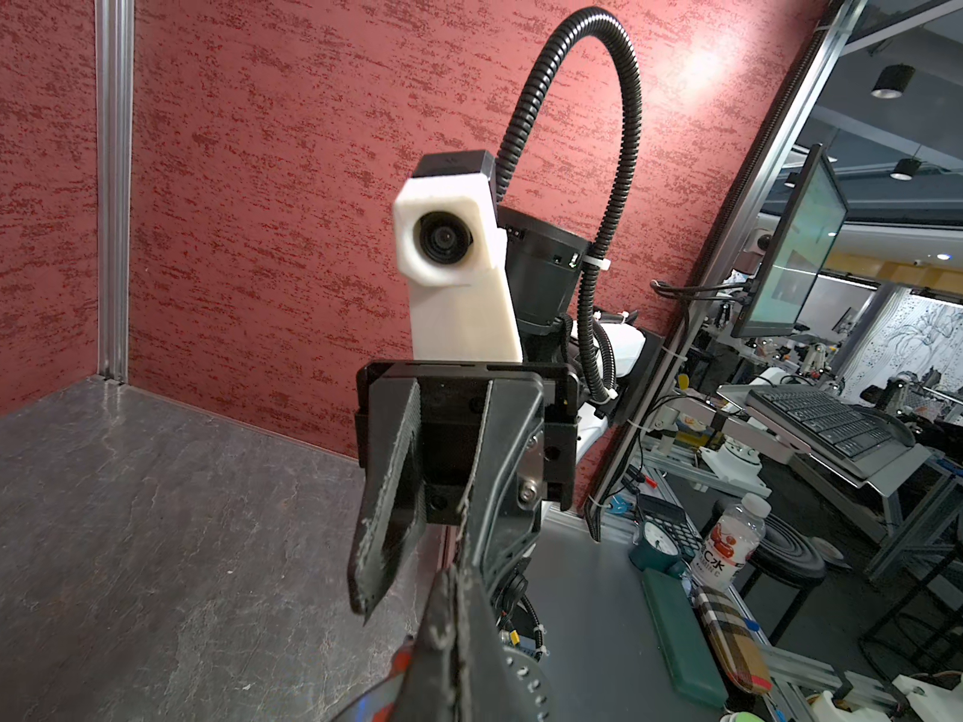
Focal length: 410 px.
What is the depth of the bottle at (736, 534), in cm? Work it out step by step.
True size: about 18.0 cm
Edge pixels: (703, 585), (761, 497)
Size in pixels = sqrt((761 - 703)^2 + (585 - 497)^2) = 105 px
Distance = focal length * true size / size in pixels = 410 * 18.0 / 105 = 70.3 cm
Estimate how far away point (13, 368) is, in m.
0.64
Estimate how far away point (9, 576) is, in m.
0.44
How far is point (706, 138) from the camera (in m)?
0.64
